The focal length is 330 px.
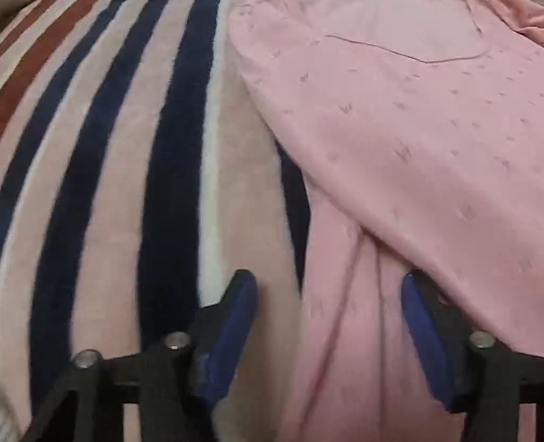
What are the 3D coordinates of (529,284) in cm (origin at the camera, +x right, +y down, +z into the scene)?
(10.3, 2.9, 10.1)

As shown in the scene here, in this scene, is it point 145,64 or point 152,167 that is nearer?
point 152,167

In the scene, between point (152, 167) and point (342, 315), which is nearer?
point (342, 315)

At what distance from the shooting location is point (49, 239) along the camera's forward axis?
0.498 ft

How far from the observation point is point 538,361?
5.8 cm

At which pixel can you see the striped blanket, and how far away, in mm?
[118,131], 191 mm

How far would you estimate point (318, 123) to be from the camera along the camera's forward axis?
0.505 ft

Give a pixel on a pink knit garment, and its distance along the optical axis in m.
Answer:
(464, 152), 0.142 m

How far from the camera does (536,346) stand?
8.9 centimetres

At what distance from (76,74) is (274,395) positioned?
0.984 feet

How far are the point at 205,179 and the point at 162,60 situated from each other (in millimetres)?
141

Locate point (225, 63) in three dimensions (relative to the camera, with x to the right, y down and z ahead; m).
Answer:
(-0.038, -0.115, 0.221)

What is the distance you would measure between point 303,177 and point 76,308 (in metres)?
0.128

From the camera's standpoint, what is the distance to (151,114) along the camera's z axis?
0.197 meters

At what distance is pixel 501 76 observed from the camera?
0.604ft

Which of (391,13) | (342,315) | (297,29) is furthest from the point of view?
(391,13)

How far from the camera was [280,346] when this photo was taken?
11.8cm

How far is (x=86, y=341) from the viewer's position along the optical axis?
0.123 metres

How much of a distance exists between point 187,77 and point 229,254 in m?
0.146
